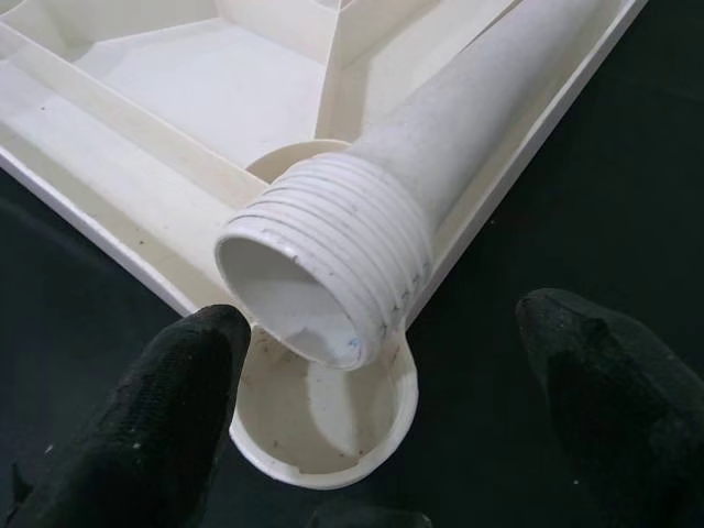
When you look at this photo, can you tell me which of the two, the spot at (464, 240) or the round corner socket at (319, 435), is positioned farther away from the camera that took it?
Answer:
The spot at (464, 240).
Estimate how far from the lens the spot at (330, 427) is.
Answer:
153 mm.
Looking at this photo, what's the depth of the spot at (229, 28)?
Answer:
276 mm.
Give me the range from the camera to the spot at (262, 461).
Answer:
114 mm.
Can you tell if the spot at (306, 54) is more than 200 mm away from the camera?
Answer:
Yep.
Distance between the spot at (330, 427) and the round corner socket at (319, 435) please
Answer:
5 mm.
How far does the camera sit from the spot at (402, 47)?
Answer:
260 mm.
